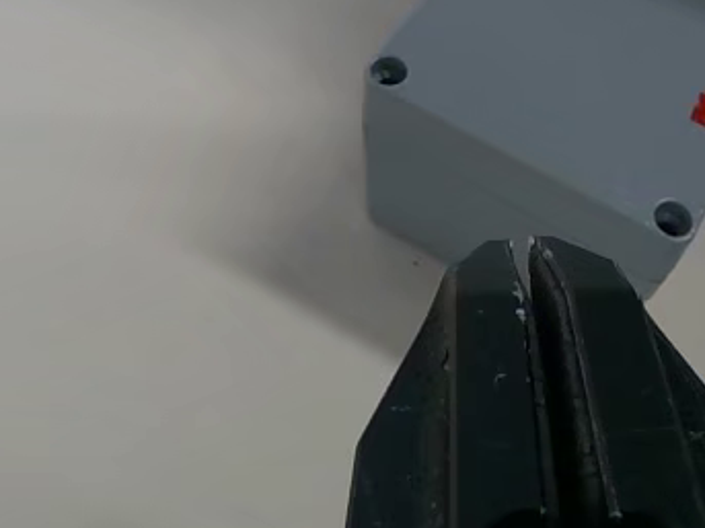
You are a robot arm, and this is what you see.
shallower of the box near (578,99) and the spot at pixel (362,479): spot at pixel (362,479)
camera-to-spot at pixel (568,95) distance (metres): 0.153
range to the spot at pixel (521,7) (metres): 0.163
